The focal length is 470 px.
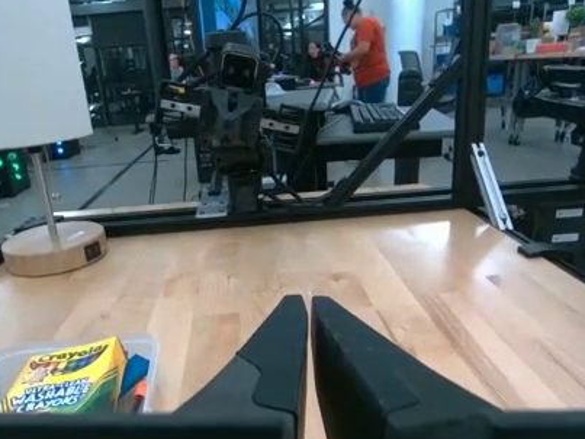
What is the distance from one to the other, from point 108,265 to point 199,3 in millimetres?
696

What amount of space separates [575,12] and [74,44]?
15.520ft

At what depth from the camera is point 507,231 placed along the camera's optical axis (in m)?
0.679

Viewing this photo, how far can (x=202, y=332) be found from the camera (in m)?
0.455

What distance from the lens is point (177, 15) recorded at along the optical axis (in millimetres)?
1168

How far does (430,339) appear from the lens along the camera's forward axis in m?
0.428

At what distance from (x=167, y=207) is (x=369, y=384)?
2.629ft

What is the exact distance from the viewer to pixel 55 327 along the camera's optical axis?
47.6 cm

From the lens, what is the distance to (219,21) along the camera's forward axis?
43.81 inches

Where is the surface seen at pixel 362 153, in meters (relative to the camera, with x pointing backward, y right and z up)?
(-1.157, 0.166, 0.159)

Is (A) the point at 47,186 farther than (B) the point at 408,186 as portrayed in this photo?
No

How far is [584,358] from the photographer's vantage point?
39.0 cm

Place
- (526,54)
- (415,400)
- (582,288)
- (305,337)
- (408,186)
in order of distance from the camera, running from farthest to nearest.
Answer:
(526,54) > (408,186) > (582,288) > (305,337) > (415,400)

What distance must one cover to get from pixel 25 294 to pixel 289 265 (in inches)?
12.98

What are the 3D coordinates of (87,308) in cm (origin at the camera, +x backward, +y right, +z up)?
(-51.2, -23.1, -10.0)

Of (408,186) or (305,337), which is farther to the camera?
(408,186)

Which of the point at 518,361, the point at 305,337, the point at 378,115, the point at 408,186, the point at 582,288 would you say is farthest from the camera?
the point at 378,115

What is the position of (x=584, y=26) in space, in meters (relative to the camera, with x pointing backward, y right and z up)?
(-4.101, 2.434, 1.606)

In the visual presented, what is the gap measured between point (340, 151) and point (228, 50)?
2.003ft

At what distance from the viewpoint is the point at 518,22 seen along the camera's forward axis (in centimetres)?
463.1

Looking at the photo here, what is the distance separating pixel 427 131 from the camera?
114.0 centimetres

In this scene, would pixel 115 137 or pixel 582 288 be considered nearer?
pixel 582 288

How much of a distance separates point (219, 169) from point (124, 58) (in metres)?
4.554
